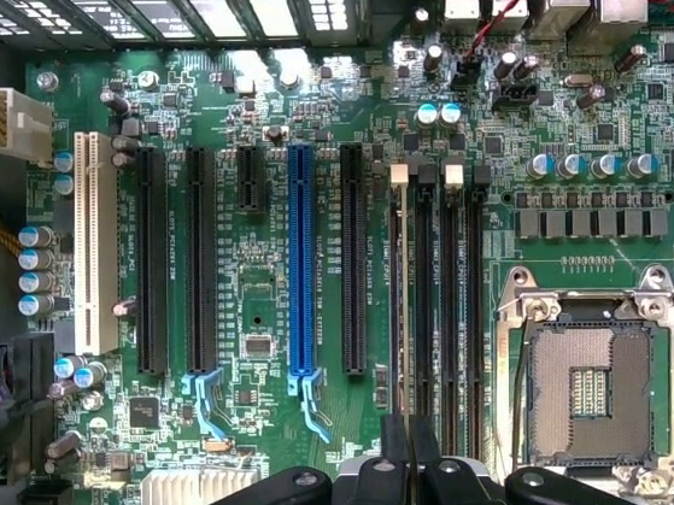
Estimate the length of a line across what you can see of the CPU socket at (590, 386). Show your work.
Physical size: about 5.8 cm
Edges: (590, 322), (590, 464)
Apparent size = 464 - 322 = 142 px
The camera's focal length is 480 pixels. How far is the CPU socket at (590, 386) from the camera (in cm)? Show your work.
Depth = focal length * physical size / apparent size = 480 * 5.8 / 142 = 19.6 cm
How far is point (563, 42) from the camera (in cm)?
19.3
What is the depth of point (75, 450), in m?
0.192
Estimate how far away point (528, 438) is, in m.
0.191
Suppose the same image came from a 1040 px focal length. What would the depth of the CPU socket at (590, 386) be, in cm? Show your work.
Depth = focal length * physical size / apparent size = 1040 * 5.8 / 142 = 42.5 cm
